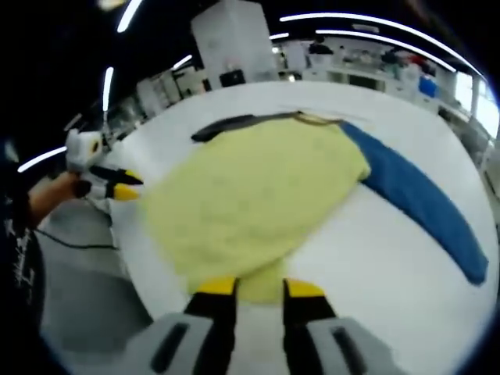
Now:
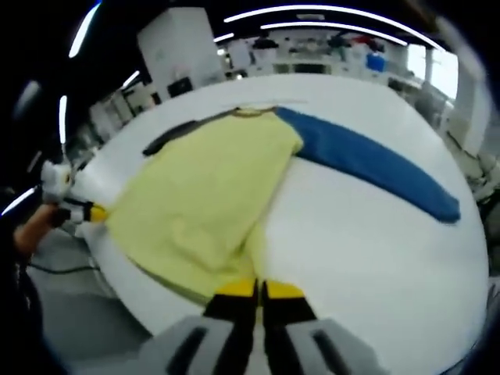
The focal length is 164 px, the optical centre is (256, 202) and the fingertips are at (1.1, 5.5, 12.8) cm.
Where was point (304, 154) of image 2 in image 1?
[369, 182]
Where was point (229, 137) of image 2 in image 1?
[291, 143]
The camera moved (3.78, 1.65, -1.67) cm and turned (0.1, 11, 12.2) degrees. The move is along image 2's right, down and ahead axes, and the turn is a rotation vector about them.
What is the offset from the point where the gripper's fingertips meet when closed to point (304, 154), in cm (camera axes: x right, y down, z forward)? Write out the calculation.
Same point in image 1: (369, 182)
Lens distortion: too large to triangulate
Estimated depth ≈ 23.4 cm
Right of the camera ≈ 7.2 cm
Down from the camera ≈ -7.4 cm
From the fingertips = (right, down, depth) - fingertips = (7.2, -7.4, 23.4) - (1.1, 5.5, 12.8) = (6.1, -12.9, 10.6) cm
Between the fingers? no
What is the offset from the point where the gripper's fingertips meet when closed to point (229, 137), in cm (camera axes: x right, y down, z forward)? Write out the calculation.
Same point in image 1: (291, 143)
Lens distortion: too large to triangulate
Estimated depth ≈ 29.2 cm
Right of the camera ≈ -5.2 cm
Down from the camera ≈ -12.5 cm
From the fingertips = (right, down, depth) - fingertips = (-5.2, -12.5, 29.2) - (1.1, 5.5, 12.8) = (-6.3, -18.0, 16.4) cm
Between the fingers? no
